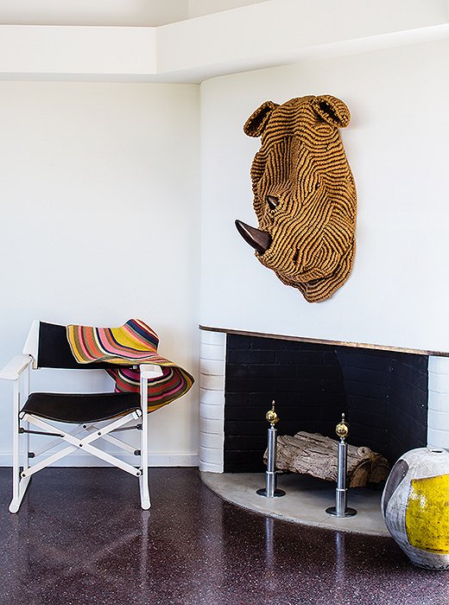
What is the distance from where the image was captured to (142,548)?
3.08 m

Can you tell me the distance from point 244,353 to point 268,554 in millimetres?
1177

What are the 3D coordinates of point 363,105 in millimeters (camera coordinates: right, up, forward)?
(573, 807, 3348)

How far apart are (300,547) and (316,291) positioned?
1.06 m

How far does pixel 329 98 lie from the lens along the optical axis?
130 inches

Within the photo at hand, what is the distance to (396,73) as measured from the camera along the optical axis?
3252 mm

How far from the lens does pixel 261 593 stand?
8.87 feet

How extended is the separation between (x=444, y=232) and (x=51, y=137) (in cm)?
201

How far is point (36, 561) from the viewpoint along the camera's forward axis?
294 cm

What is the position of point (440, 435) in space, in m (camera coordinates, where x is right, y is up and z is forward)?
(0.85, -0.52, 3.22)

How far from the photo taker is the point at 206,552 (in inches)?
120

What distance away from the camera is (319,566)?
2.92 metres

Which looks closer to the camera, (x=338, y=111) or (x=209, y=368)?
(x=338, y=111)

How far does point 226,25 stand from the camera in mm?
3469

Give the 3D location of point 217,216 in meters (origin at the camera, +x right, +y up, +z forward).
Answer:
(-0.04, 0.41, 3.91)

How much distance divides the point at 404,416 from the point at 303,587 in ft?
3.63

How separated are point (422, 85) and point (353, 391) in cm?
149

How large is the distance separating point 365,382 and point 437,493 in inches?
44.2

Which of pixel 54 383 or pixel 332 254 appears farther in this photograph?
pixel 54 383

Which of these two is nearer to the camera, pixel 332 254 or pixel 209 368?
pixel 332 254

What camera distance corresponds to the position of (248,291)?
3811 millimetres
